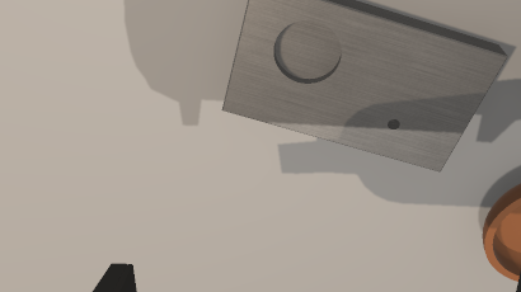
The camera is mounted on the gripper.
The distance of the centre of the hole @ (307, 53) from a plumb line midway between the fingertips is 4.2 cm.
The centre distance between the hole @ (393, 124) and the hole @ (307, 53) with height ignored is 3.9 cm.
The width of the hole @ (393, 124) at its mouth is 0.4 cm.
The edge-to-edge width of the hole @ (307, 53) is 2.1 cm.
